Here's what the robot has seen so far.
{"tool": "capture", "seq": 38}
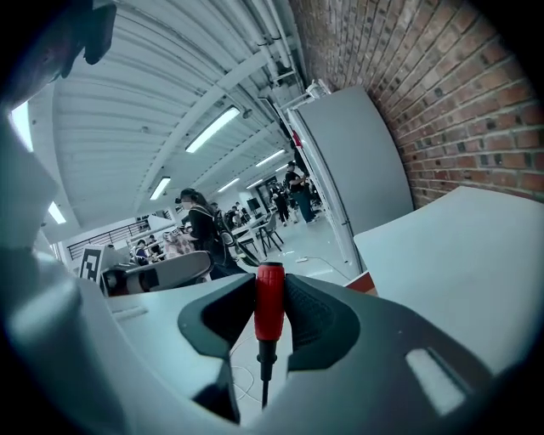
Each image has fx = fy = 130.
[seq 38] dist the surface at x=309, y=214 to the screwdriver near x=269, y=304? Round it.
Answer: 3.5m
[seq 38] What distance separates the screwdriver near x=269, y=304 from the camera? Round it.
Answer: 0.1m
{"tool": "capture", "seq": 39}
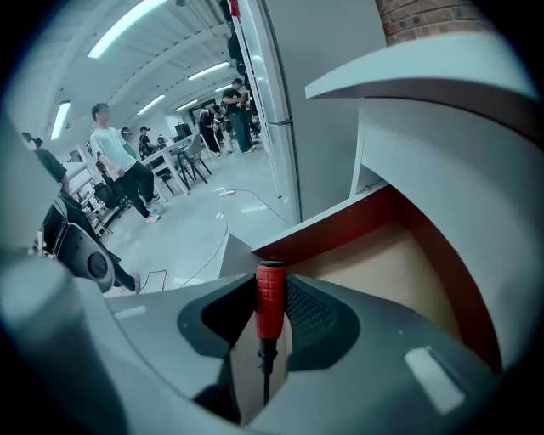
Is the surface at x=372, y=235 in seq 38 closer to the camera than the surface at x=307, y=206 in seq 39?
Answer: yep
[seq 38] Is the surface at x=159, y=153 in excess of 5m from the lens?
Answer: nope
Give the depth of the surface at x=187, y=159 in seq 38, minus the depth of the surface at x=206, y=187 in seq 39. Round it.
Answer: 0.9m
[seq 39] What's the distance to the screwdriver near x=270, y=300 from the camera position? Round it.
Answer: 0.1m
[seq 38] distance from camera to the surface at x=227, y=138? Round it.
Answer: 2.9m
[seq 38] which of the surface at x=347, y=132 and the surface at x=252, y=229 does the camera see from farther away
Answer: the surface at x=252, y=229
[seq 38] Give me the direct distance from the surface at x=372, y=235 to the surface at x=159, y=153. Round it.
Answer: 3.3m
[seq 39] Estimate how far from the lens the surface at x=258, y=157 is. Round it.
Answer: 2.3m
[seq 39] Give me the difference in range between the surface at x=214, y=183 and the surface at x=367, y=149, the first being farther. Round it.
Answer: 1.8m
